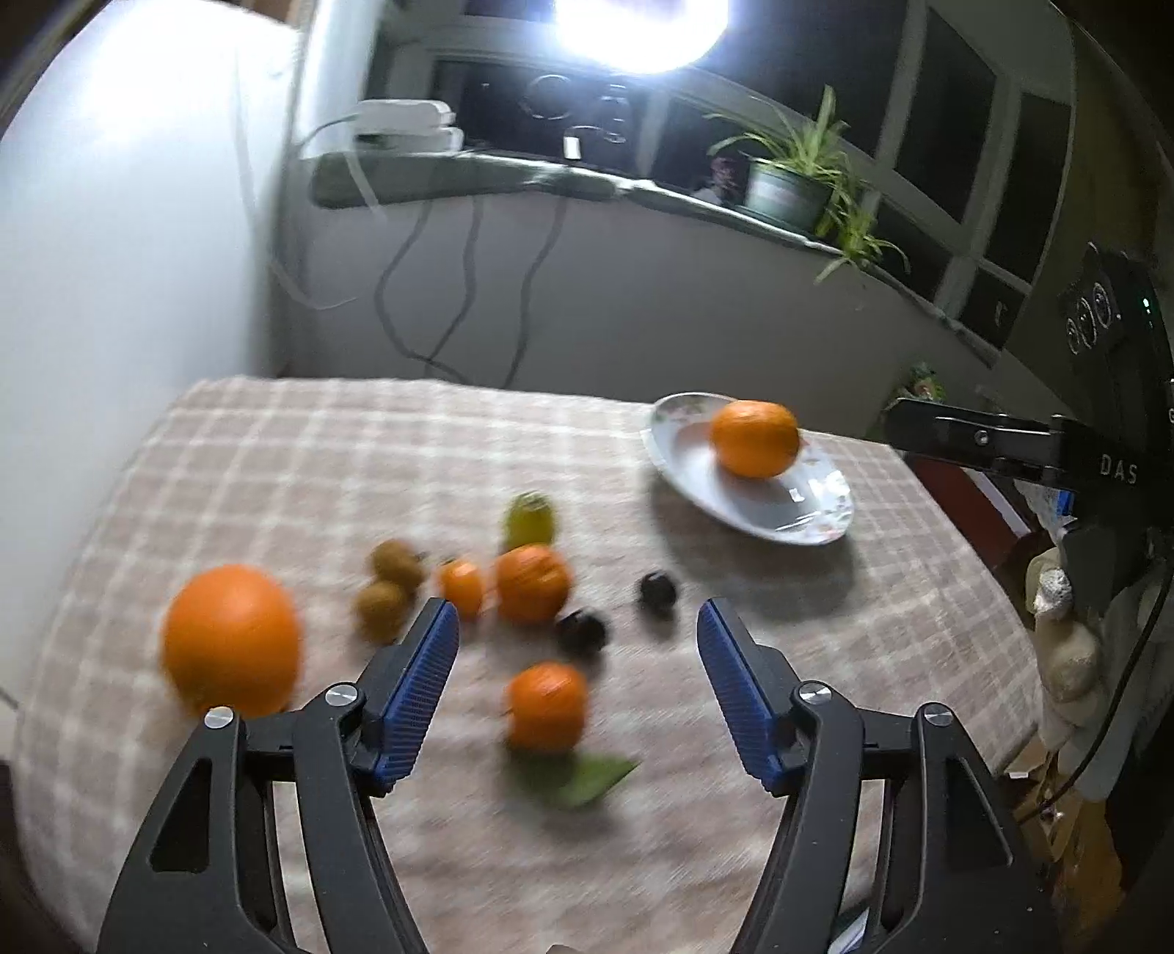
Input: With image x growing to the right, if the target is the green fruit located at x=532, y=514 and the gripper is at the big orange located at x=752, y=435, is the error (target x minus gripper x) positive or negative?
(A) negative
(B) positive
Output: (A) negative
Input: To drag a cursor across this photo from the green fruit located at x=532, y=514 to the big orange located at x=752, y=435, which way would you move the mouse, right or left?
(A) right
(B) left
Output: (A) right
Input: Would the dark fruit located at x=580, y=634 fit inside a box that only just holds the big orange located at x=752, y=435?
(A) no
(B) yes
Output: (B) yes
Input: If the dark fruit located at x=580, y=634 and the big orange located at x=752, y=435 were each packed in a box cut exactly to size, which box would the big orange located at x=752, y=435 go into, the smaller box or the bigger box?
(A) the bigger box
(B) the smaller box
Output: (A) the bigger box
